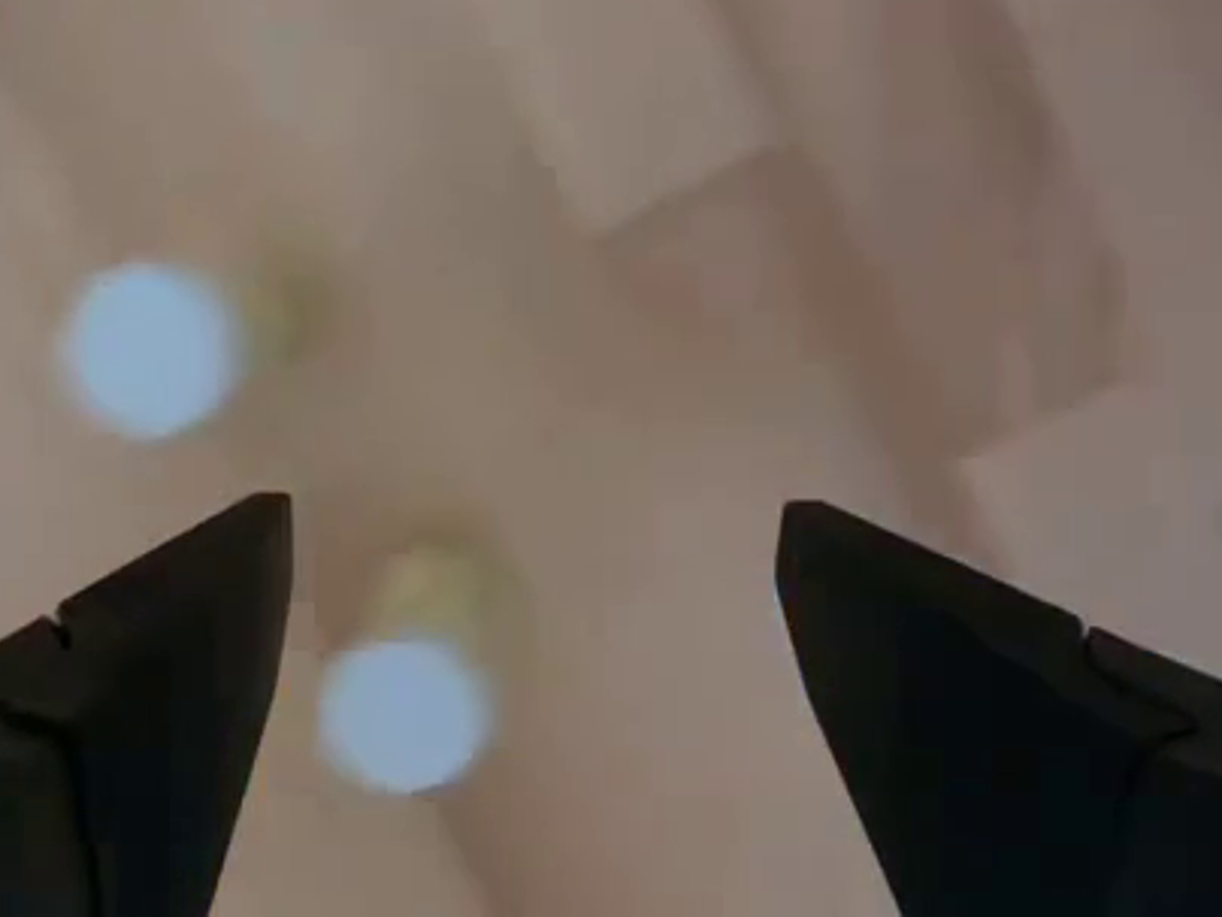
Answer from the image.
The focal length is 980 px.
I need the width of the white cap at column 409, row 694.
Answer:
My estimate is 2.6 centimeters.
